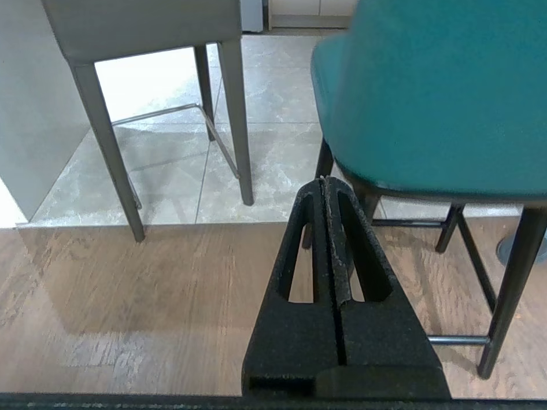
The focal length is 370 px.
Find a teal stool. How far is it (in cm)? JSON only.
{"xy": [488, 92], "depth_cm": 33.8}
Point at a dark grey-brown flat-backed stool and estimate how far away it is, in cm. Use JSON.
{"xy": [110, 26], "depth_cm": 73.3}
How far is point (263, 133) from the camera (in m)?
1.56
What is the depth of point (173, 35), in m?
0.80
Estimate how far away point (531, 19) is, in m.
0.28
